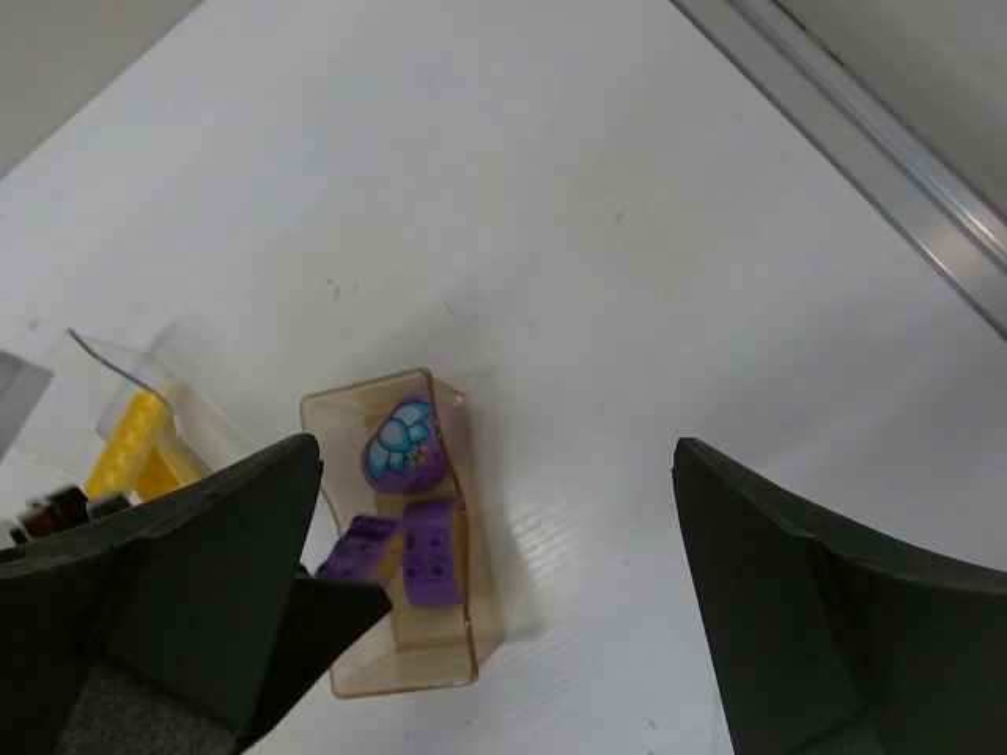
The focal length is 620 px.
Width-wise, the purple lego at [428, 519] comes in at 0.030 meters.
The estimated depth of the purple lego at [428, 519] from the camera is 0.357 meters.
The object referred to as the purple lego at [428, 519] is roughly 0.059 meters long.
